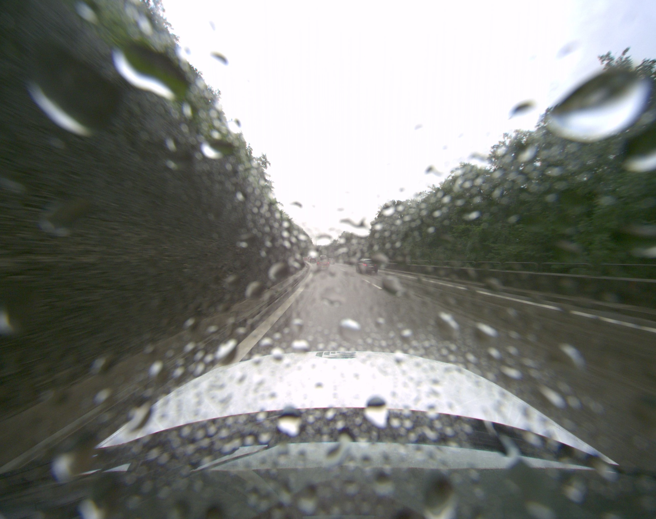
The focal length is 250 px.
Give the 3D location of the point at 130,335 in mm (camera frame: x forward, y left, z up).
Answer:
(3710, 3051, -1155)

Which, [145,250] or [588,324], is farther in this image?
[588,324]

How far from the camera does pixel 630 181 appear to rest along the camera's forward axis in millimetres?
10776

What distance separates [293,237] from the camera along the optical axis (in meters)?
32.7

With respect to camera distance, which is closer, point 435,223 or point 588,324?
point 588,324

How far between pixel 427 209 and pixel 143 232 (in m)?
45.9

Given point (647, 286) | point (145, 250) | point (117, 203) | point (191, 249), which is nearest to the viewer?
point (117, 203)

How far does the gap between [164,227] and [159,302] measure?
1659mm

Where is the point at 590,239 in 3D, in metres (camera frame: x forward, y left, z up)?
(12.08, -12.70, 0.88)

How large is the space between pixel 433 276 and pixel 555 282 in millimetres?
8558

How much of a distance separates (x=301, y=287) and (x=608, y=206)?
49.0ft

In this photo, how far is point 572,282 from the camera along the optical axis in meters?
8.26

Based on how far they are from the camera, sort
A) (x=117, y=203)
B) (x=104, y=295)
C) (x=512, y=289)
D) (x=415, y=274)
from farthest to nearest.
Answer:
(x=415, y=274), (x=512, y=289), (x=117, y=203), (x=104, y=295)

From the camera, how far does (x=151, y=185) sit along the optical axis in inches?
202

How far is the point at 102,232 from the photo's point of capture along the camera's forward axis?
3653mm

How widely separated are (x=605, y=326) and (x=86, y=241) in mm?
9585

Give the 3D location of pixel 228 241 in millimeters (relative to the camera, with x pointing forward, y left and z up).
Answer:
(8270, 3502, 536)

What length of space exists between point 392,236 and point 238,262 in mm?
56266

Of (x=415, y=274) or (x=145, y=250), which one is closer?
(x=145, y=250)

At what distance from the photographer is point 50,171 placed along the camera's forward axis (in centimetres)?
317

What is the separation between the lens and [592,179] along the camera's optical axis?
1441 cm

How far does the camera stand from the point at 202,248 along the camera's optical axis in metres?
6.44

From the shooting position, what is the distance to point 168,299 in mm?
4616
